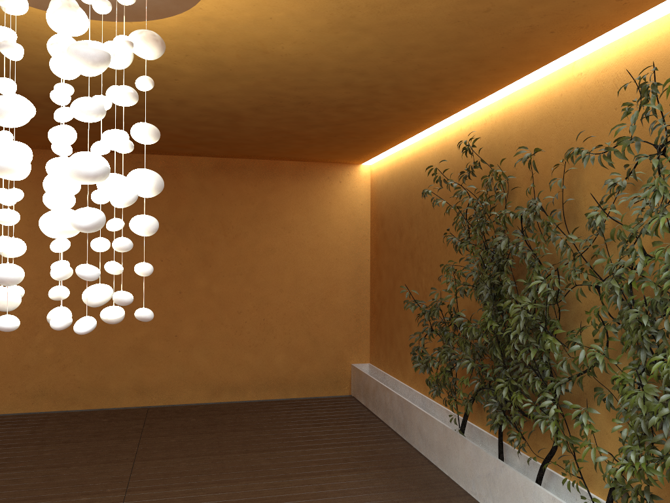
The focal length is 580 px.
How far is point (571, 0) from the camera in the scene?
276 cm

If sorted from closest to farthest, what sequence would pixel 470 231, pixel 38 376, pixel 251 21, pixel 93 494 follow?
pixel 251 21 → pixel 93 494 → pixel 470 231 → pixel 38 376

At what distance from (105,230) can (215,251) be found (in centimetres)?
129

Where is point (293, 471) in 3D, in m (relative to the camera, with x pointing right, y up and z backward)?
(-0.34, -1.81, -4.79)

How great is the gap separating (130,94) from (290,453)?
3.85 m

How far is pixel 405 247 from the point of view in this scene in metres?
6.38

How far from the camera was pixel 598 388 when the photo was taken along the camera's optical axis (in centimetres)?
316

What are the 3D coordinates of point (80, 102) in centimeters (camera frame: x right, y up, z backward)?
(-90, 52, -204)

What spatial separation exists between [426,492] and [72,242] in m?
4.81

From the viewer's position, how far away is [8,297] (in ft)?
7.15

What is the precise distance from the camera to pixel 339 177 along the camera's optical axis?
752 centimetres

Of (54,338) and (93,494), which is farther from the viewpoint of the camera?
(54,338)

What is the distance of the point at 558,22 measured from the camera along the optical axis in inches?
119

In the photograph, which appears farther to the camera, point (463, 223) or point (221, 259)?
point (221, 259)

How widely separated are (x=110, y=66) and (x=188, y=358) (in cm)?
496

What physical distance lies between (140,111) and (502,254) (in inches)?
125

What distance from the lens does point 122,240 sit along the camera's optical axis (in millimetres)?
2266

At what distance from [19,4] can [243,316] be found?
5382 mm

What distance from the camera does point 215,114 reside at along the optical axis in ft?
16.4

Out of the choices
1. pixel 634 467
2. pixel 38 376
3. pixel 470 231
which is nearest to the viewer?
pixel 634 467

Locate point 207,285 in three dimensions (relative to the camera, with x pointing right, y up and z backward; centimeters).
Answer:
(-156, -42, -709)

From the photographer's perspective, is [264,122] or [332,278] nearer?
[264,122]

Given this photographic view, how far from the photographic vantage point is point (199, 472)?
15.6 ft
